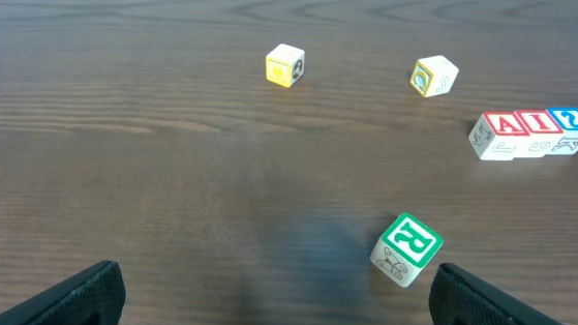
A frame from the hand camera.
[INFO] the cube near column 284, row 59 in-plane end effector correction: 1.0cm right, 1.6cm up
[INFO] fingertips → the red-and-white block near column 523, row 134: 27.8cm
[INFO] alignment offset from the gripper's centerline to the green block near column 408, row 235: 8.5cm right, 6.1cm down
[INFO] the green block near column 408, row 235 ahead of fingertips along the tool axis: 9.8cm
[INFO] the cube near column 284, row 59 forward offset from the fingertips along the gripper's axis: 28.1cm
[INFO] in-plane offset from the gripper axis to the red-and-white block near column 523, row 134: 20.5cm right, 2.7cm down
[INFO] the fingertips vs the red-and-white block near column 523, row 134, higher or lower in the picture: lower
